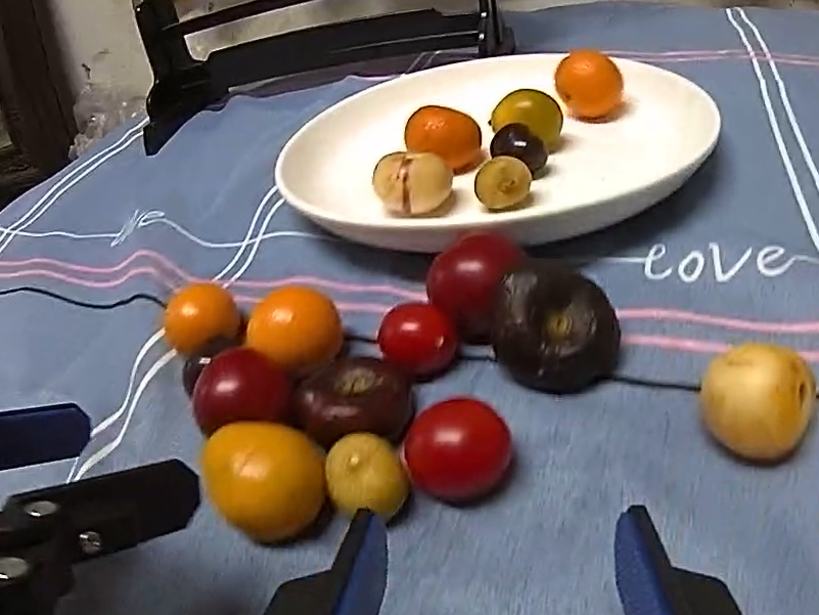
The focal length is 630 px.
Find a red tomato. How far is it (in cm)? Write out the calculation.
Pixel: (459, 442)
Opposite edges: (409, 470), (508, 429)
Span in pixels = √((508 − 409)² + (470 − 429)²) = 107 px
Real span ≈ 3.3 cm
Depth = focal length × real span ÷ span in pixels = 630 × 3.3 ÷ 107 = 19.4 cm
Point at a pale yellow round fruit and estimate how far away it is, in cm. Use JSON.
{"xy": [760, 392], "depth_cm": 17.5}
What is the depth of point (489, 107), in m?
0.417
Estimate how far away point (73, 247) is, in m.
0.386
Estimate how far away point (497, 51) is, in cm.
48.8
